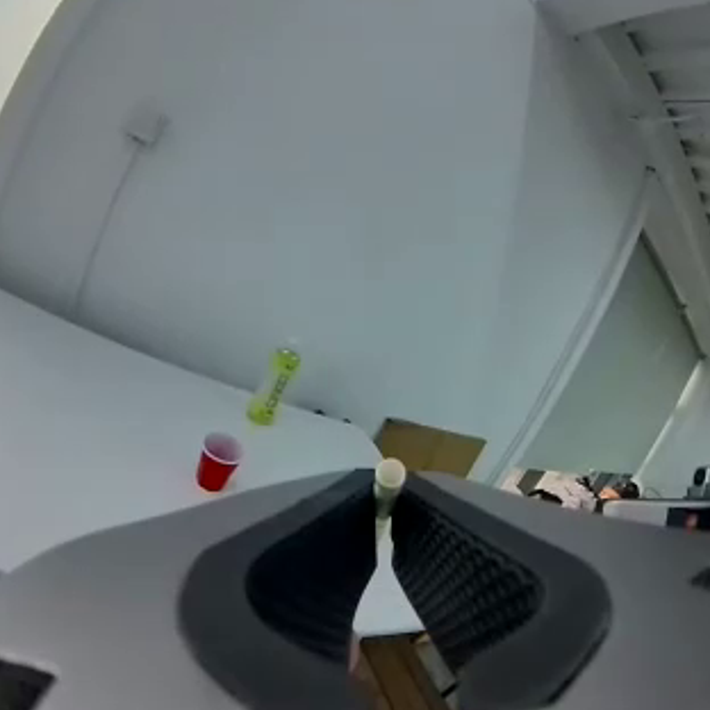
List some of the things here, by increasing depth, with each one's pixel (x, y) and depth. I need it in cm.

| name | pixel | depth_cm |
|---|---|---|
| red cup | [219, 453] | 49.2 |
| green bottle | [285, 362] | 69.7 |
| cardboard box | [419, 447] | 135.0 |

